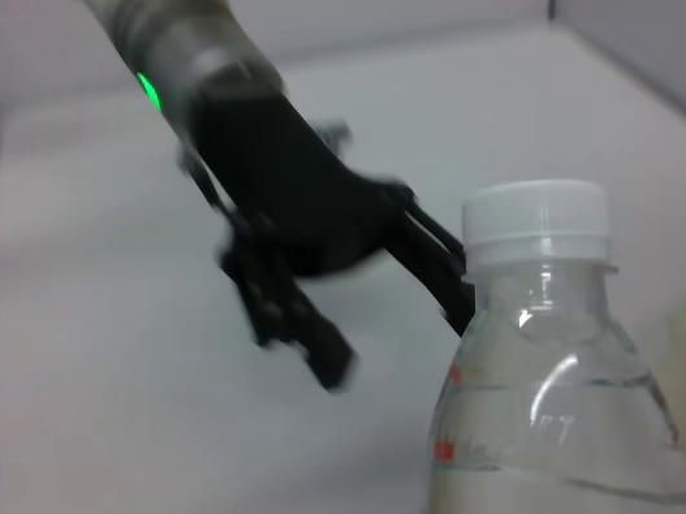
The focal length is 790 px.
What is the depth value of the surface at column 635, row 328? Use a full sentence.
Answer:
The surface at column 635, row 328 has a depth from the camera of 503 millimetres.
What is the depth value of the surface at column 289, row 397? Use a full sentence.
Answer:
The surface at column 289, row 397 has a depth from the camera of 471 millimetres.
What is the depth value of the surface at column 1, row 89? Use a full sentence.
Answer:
The surface at column 1, row 89 has a depth from the camera of 765 millimetres.
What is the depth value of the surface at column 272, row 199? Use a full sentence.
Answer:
The surface at column 272, row 199 has a depth from the camera of 331 millimetres.
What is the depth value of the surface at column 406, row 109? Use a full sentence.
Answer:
The surface at column 406, row 109 has a depth from the camera of 751 millimetres.
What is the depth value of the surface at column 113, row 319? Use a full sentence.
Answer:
The surface at column 113, row 319 has a depth from the camera of 536 millimetres.
